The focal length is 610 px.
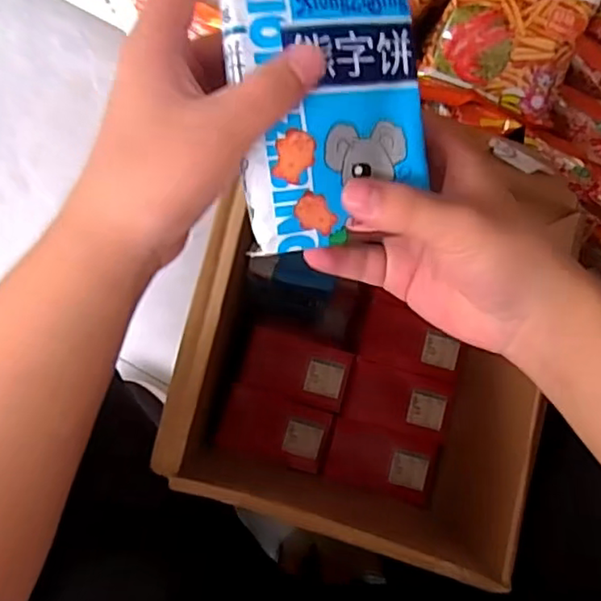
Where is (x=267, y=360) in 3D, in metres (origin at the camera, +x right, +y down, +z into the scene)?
(-0.032, 0.059, 0.618)

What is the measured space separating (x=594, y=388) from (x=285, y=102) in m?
0.20

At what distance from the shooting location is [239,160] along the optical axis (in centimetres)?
27.1

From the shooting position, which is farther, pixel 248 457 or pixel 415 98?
pixel 248 457

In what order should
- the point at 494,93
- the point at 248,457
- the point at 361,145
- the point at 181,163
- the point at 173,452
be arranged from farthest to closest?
the point at 248,457, the point at 494,93, the point at 173,452, the point at 361,145, the point at 181,163

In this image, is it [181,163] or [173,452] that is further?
[173,452]

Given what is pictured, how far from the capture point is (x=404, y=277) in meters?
0.33

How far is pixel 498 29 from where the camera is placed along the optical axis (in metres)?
0.51

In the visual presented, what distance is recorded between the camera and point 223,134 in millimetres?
257

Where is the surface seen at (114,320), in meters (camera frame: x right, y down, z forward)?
(-0.086, 0.009, 0.289)

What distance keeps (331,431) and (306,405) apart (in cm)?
3.5

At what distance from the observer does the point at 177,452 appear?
0.41 meters

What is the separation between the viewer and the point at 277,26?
0.26 m

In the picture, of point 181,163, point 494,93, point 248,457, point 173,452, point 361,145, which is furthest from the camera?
point 248,457

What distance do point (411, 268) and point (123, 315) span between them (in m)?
0.15

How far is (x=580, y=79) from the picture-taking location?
569mm

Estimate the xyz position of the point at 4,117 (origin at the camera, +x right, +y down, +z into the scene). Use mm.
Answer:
(-384, -240, 802)

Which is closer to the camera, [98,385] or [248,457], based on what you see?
[98,385]

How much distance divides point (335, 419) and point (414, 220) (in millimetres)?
365

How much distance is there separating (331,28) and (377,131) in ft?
0.17

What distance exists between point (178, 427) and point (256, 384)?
19.4 centimetres

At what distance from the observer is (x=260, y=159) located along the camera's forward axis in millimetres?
271

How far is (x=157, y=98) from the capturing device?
258 millimetres
